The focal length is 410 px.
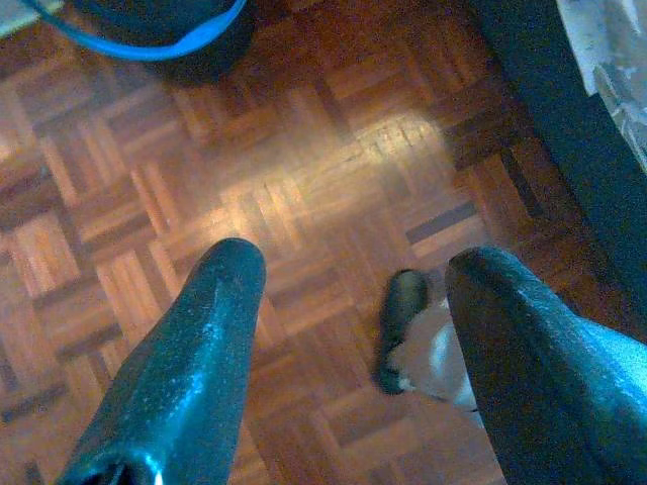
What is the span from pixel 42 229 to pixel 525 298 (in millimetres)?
834

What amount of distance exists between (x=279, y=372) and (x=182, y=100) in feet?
1.618

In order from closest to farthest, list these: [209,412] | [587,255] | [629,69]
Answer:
[209,412], [629,69], [587,255]

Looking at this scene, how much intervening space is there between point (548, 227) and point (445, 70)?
12.26 inches

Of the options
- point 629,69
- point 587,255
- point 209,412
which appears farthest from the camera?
point 587,255

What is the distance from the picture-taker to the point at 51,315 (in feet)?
2.307

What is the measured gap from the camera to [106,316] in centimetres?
69.7

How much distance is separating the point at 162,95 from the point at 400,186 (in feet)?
1.445

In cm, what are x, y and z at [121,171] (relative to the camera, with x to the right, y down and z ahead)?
(-35.6, -12.5, 70.7)

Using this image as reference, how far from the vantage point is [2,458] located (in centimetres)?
70.2

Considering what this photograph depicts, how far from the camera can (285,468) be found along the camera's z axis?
2.211 feet

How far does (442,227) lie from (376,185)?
12.9 centimetres

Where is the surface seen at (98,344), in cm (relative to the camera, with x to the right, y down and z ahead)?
(-39.0, 17.3, 69.6)

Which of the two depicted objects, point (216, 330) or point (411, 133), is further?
point (411, 133)

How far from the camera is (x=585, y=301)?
0.657 metres

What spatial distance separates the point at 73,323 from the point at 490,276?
0.786m

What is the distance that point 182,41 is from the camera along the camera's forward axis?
19.50 inches

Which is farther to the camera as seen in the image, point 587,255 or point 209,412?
point 587,255

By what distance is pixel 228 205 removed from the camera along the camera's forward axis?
69.4 cm

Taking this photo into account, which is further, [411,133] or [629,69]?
[411,133]

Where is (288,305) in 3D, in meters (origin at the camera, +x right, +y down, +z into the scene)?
(-0.063, 0.105, 0.684)

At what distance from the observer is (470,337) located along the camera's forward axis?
0.312ft

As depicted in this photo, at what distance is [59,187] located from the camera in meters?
0.714
